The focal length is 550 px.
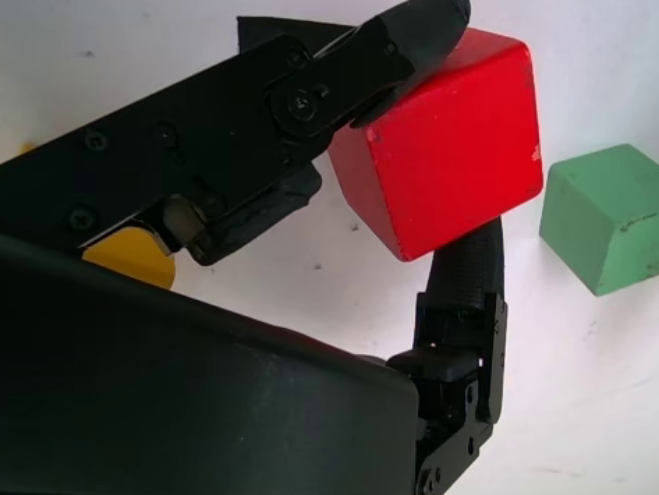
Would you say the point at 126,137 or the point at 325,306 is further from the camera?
the point at 325,306

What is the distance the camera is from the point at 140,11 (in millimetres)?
163

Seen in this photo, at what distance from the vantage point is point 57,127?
0.18 meters

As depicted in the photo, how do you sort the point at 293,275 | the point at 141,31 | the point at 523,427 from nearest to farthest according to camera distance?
the point at 141,31
the point at 293,275
the point at 523,427

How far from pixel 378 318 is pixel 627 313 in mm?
199

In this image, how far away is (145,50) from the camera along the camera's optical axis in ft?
0.56

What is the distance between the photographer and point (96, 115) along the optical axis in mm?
180

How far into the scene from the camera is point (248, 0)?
169mm

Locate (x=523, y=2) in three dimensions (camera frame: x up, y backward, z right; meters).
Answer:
(0.090, -0.194, 0.071)

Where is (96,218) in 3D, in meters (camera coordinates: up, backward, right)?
(0.004, -0.075, -0.031)

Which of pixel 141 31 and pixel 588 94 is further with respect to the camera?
pixel 588 94

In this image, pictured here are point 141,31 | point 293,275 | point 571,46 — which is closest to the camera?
point 141,31

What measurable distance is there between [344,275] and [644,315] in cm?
25.1

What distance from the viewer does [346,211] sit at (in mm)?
233

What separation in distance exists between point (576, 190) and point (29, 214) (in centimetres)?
22.4

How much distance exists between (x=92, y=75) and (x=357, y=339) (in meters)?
0.18

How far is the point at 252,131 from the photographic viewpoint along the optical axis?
0.09 m

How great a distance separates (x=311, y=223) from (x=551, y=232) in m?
0.12

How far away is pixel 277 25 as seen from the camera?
17.5 centimetres

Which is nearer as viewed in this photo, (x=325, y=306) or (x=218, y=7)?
(x=218, y=7)

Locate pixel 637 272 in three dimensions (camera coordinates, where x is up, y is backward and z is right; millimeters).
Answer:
(-12, -245, 144)

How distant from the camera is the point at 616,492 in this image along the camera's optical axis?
2.100ft

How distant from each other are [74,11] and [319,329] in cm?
17.5
